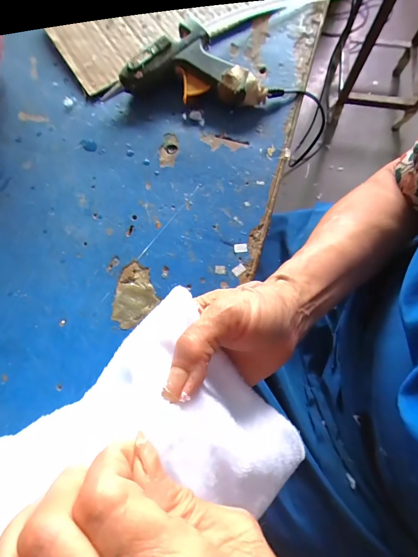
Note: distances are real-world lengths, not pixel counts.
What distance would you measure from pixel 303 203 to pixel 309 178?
0.401ft

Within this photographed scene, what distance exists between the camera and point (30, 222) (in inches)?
11.70

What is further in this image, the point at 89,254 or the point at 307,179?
the point at 307,179

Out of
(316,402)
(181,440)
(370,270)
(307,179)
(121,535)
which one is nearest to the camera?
(121,535)

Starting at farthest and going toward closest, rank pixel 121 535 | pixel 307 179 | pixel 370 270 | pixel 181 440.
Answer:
1. pixel 307 179
2. pixel 370 270
3. pixel 181 440
4. pixel 121 535

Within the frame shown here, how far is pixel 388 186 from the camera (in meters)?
0.28

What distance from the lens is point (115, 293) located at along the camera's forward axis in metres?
0.28

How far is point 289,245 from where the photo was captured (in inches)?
14.75

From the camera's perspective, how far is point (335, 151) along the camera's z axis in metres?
1.04

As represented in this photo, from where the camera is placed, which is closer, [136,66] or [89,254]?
[89,254]

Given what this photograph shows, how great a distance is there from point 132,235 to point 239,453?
0.685ft

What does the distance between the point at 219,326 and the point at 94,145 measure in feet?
0.87

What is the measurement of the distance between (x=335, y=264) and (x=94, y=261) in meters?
0.21

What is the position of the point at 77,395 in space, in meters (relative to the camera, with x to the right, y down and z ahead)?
(-0.108, 0.096, 0.250)

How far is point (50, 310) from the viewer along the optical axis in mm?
273

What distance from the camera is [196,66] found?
0.32 meters

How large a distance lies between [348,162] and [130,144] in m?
0.98

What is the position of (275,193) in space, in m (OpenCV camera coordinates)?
(0.067, -0.086, 0.305)

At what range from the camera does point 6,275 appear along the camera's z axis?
281 millimetres

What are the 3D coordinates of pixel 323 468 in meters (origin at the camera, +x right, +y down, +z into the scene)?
(0.106, 0.176, 0.281)

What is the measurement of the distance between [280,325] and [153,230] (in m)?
0.16

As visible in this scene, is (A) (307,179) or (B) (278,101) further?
(A) (307,179)

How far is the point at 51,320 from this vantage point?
270 millimetres
